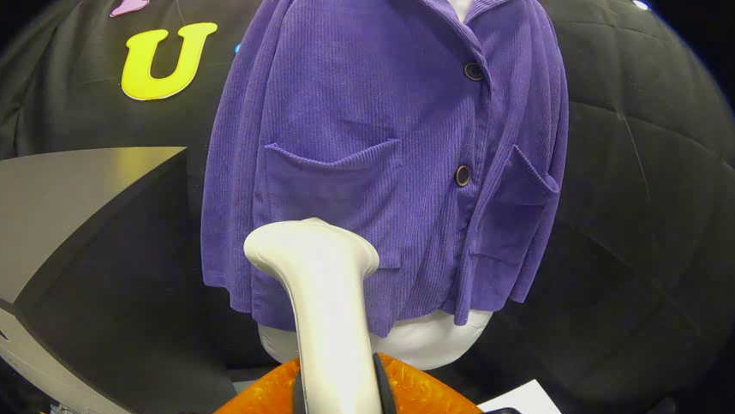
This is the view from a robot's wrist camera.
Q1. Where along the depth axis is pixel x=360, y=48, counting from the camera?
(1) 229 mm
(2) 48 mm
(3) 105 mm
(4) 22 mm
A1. 1

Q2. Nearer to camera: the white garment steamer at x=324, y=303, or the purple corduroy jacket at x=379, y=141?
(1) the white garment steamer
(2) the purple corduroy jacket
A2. 1

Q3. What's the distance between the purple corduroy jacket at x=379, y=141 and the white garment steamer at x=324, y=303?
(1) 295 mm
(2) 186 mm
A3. 2

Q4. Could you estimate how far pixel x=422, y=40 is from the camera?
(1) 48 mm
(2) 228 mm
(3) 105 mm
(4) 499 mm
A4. 2

